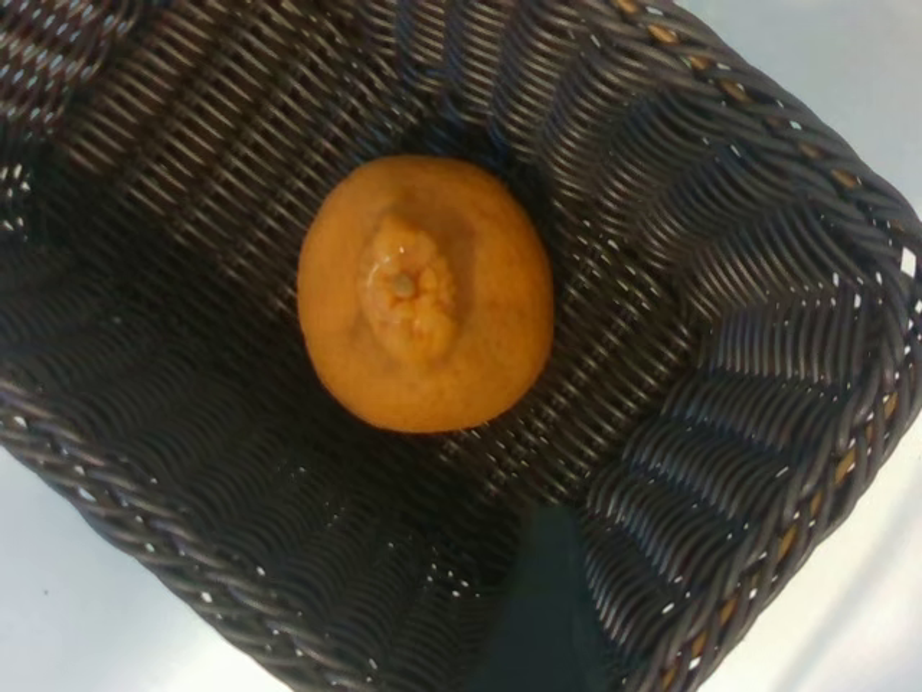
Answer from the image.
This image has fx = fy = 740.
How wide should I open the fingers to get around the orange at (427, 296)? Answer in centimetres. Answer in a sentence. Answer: The breadth of the orange at (427, 296) is about 9.4 cm.
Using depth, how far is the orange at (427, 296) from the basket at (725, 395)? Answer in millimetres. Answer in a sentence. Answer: In the real scene, the orange at (427, 296) and the basket at (725, 395) are separated by 121 mm, point to point.
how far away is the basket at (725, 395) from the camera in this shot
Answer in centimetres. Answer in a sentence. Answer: The basket at (725, 395) lies at roughly 27.8 cm from the camera.
